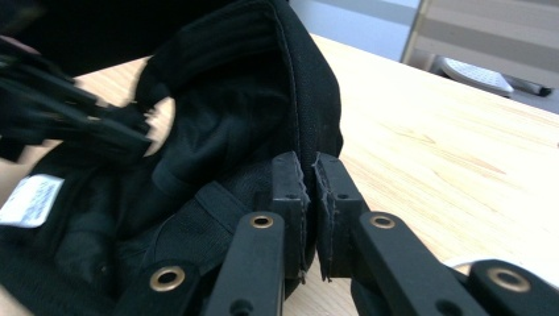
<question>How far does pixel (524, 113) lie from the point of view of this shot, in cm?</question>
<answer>About 38 cm from the camera.</answer>
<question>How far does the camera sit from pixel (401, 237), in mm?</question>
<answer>It's about 64 mm away.</answer>
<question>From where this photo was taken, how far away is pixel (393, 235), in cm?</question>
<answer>7 cm or so.</answer>
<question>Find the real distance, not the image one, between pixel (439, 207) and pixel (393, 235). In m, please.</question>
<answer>0.22 m</answer>
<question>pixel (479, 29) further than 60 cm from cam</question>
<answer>yes</answer>
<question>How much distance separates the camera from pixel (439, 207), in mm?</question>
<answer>The depth is 249 mm.</answer>
